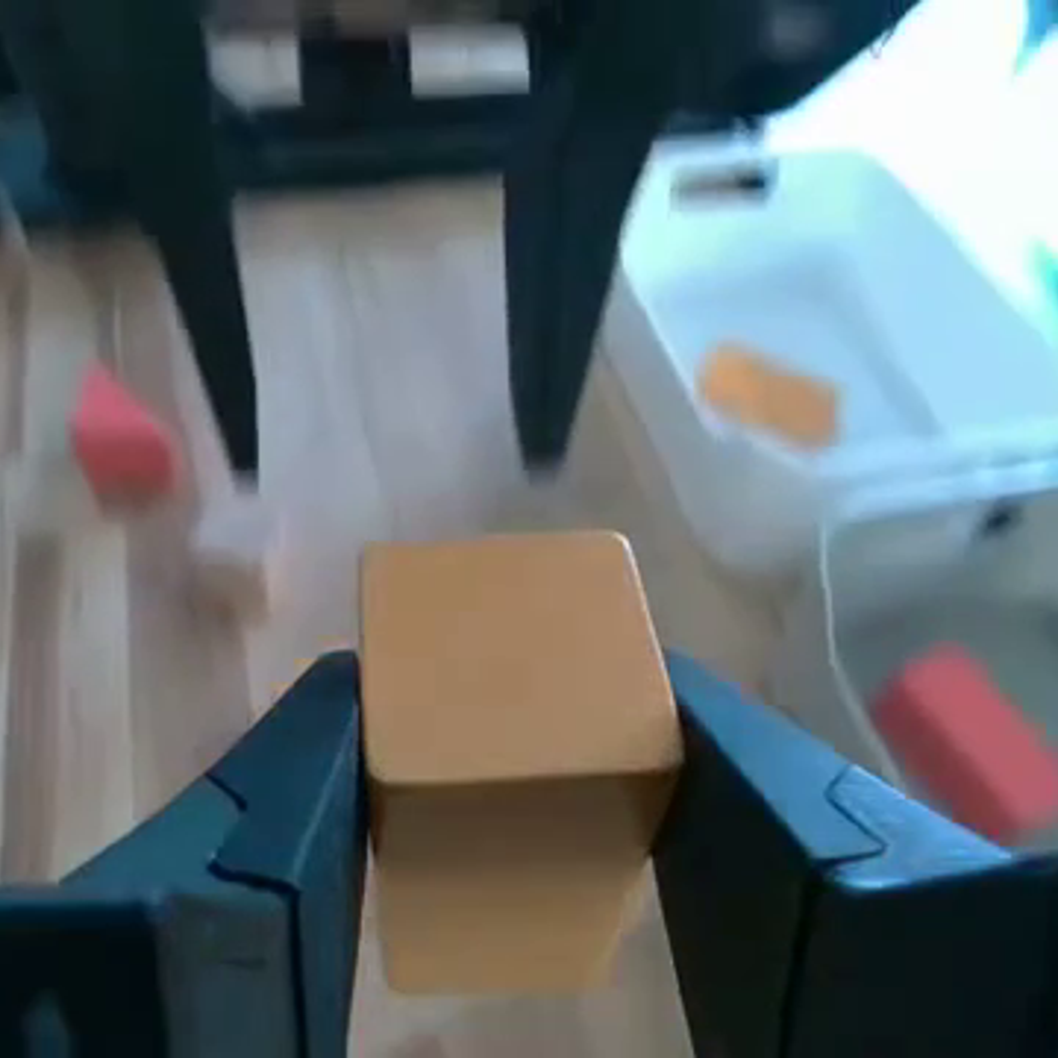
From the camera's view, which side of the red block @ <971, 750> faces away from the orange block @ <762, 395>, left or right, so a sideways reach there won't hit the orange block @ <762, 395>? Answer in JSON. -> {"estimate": "right"}
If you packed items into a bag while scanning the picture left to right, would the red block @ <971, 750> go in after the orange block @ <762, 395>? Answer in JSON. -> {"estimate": "yes"}
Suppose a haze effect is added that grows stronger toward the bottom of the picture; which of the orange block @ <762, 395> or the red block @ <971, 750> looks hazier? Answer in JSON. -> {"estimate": "the red block"}
